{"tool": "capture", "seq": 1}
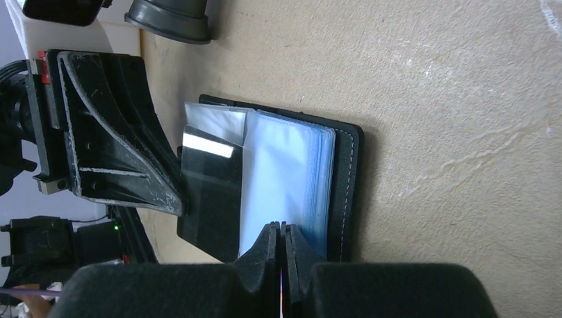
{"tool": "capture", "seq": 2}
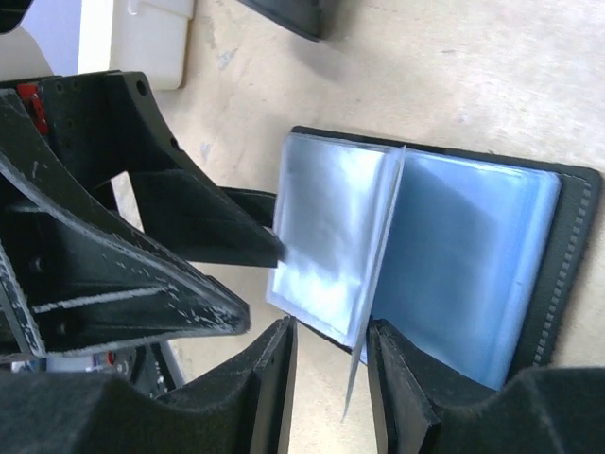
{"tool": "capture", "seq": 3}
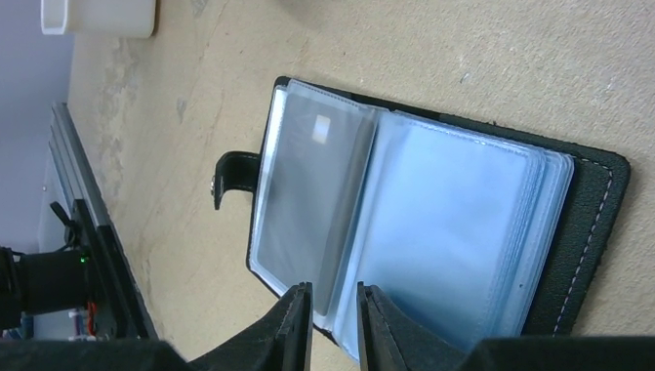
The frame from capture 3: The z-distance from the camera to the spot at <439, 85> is 14 cm.
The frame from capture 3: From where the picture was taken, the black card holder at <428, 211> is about 14 cm away.
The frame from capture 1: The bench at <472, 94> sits 9 cm from the camera.
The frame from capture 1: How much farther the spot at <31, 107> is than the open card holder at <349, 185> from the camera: 7 cm.
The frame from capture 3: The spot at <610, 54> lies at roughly 11 cm from the camera.
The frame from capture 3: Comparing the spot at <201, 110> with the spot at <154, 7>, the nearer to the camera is the spot at <201, 110>.
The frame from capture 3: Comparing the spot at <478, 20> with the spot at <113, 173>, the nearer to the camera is the spot at <478, 20>.
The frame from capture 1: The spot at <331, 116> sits 14 cm from the camera.
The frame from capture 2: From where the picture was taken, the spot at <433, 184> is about 16 cm away.
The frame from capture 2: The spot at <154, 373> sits 40 cm from the camera.
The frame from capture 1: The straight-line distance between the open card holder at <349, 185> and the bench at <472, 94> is 6 cm.
